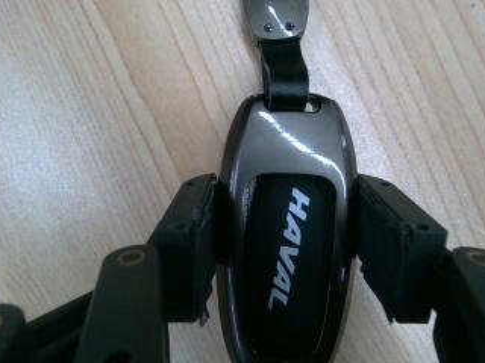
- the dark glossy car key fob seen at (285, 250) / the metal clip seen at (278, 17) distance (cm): 7.1
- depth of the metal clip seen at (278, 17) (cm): 10.1
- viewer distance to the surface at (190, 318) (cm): 7.2
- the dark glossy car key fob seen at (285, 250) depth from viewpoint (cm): 8.4
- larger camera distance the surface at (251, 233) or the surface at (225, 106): surface at (225, 106)
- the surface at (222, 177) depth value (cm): 8.6
